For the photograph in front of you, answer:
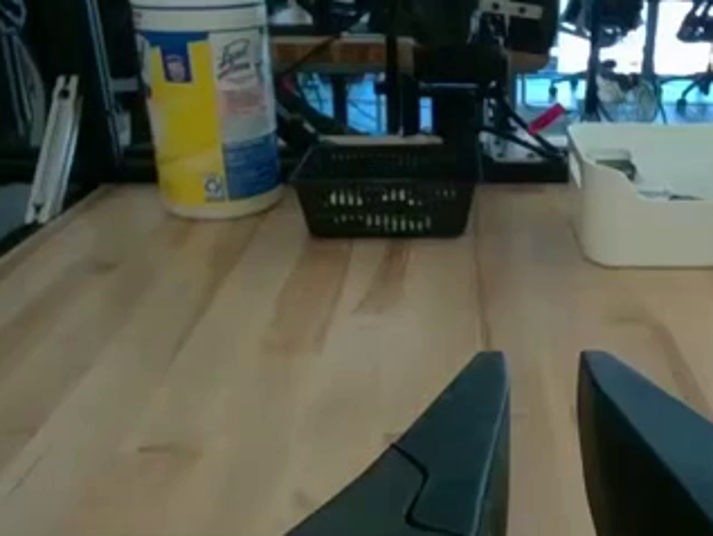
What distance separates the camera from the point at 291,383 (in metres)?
0.43

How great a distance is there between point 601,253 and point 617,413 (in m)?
0.48

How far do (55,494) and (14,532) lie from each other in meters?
0.02

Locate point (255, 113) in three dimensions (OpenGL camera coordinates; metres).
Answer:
(-0.083, 0.132, -0.655)

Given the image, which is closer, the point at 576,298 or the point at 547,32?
the point at 576,298

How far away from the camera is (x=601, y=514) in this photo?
8.9cm

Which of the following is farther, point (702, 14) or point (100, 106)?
point (702, 14)

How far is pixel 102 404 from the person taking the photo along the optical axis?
1.391ft

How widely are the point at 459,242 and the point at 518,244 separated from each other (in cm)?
4.8

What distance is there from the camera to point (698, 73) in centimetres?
408.0

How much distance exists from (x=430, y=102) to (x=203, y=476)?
0.46 meters

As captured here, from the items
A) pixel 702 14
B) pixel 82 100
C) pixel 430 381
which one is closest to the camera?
pixel 430 381

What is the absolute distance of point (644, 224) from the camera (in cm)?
51.4

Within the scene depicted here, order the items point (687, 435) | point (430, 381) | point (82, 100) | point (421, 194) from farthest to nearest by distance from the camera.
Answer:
point (82, 100) → point (421, 194) → point (430, 381) → point (687, 435)

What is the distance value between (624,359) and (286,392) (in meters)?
0.20

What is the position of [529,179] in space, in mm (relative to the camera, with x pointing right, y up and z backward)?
(176, 90, -728)

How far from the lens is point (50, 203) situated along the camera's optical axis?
2.311 feet

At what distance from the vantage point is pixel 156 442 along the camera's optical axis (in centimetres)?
39.0

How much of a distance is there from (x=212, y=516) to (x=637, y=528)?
288mm

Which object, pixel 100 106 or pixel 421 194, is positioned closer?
pixel 421 194

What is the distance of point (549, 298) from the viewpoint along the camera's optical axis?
0.50 m

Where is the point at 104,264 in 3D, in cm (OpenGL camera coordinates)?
(-18.7, 0.3, -60.1)

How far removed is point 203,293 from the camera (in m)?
0.54
